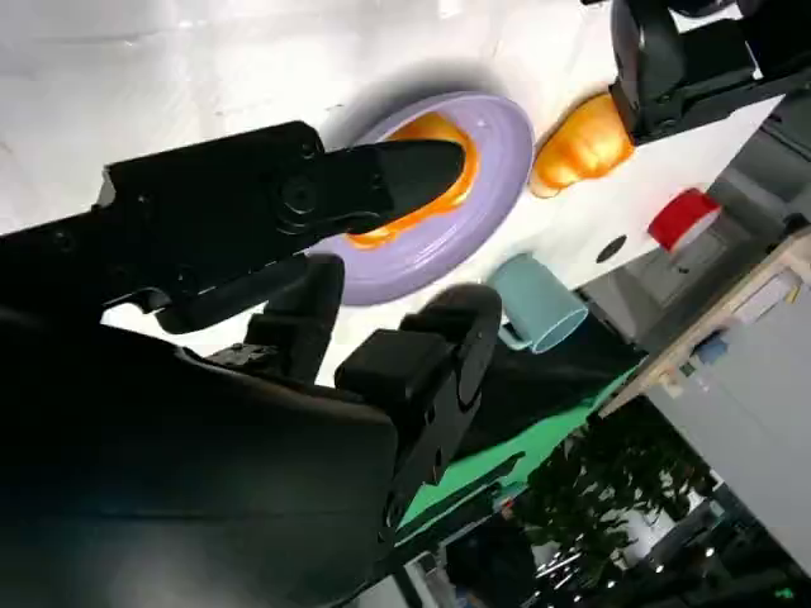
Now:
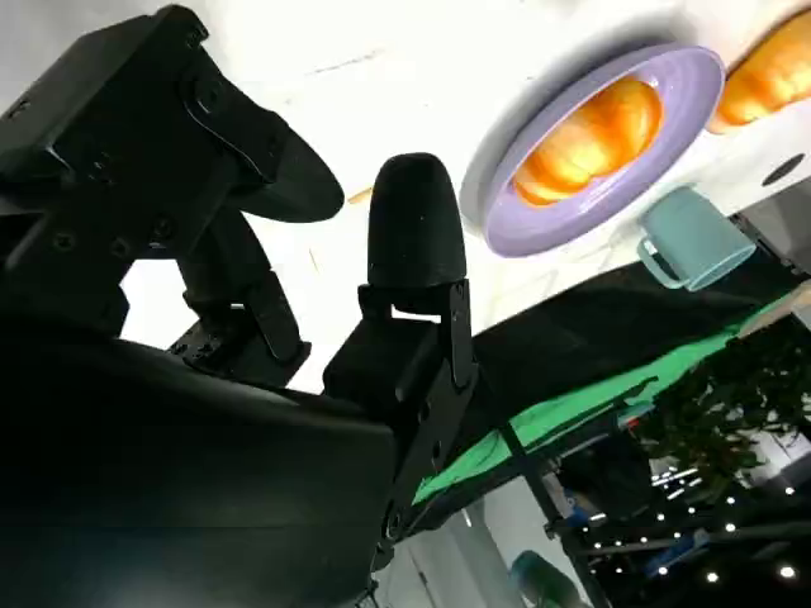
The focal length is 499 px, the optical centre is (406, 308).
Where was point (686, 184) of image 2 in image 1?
[525, 250]
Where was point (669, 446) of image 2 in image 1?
[550, 531]
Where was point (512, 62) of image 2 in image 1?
[316, 82]
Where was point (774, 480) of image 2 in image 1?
[646, 559]
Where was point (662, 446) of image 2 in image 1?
[543, 531]
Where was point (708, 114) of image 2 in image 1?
[526, 171]
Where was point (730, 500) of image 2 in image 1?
[610, 584]
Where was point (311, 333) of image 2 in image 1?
hidden
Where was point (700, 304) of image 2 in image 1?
[559, 378]
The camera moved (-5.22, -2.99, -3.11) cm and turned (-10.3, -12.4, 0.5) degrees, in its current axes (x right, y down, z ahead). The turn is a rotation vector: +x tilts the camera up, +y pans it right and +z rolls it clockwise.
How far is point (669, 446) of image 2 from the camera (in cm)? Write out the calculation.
In image 1: (550, 531)
Lens distortion: small
With the camera's turn undone = (550, 531) rotated by (10.3, 12.4, -0.5) degrees = (665, 443)
Disparity in x = 665 - 669 = -4 px, too small to triangulate
Depth by eye ≈ 398.2 cm
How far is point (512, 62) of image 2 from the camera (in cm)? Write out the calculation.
In image 1: (316, 82)
Lens distortion: small
With the camera's turn undone = (316, 82) rotated by (10.3, 12.4, -0.5) degrees = (419, -32)
Disparity in y = -32 - 62 = -94 px
Pixels from centre = -32 - 308 = -340 px
Depth = (focal length * move down - pixels from centre * move ahead) / disparity = (499 * (-2.99) - (-340) * (-3.11)) / (-94) = (-1492.01 - 1057.4) / (-94) = -2549.41 / (-94) = 27.1 cm
